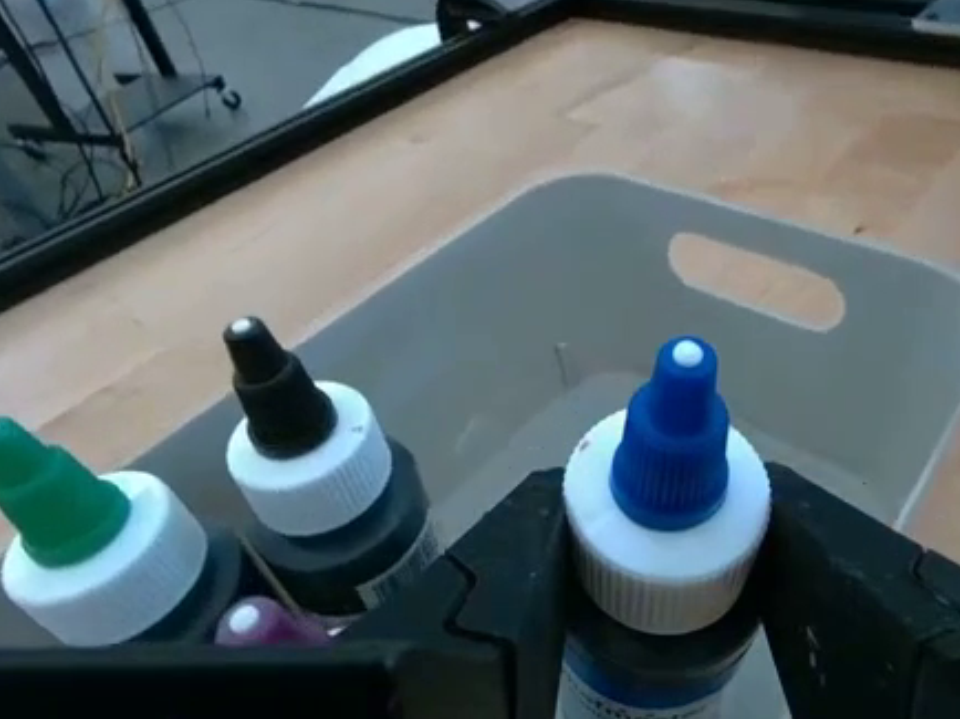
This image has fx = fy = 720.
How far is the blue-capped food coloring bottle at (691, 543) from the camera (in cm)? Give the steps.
Actual span: about 2.3 cm
Opposite edges: (573, 542), (759, 544)
Apparent span = sqrt((759 - 573)^2 + (544 - 542)^2) = 186 px
Depth = focal length * actual span / apparent span = 720 * 2.3 / 186 = 8.9 cm
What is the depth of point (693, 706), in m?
0.102
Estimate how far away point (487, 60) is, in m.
0.551
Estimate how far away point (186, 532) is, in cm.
12.6
